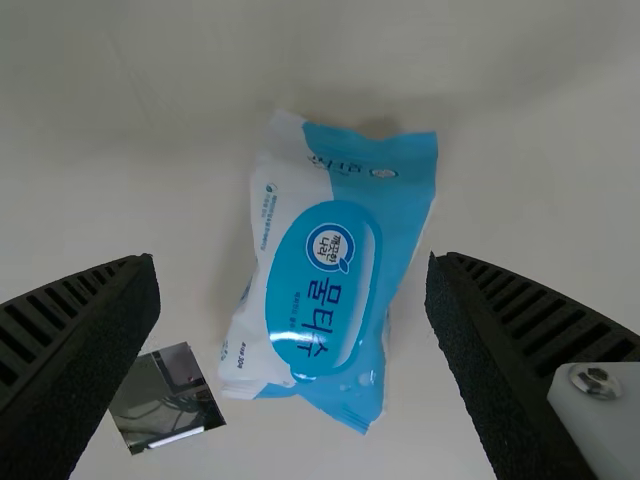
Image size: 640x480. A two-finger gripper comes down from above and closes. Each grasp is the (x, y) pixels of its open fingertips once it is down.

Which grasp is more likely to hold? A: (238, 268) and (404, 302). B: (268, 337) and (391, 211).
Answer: A

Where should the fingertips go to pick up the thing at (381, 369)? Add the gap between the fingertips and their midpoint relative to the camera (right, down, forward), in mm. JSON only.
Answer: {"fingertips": [[239, 260], [417, 295]], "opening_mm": 89, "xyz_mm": [3, 19, 193]}

